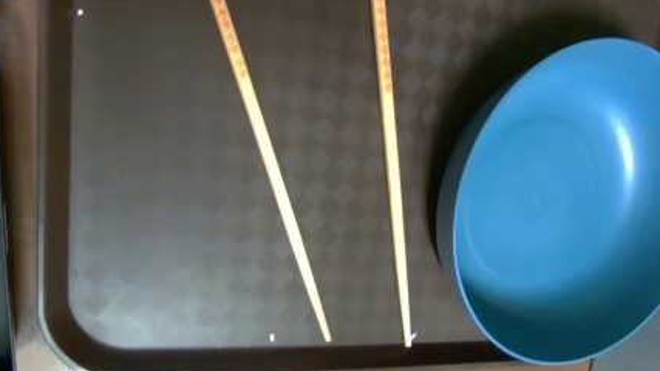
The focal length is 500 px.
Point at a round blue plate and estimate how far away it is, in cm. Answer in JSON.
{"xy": [583, 195], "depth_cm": 35.9}
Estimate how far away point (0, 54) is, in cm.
24.0
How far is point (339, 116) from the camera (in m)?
0.294
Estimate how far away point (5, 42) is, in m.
0.240
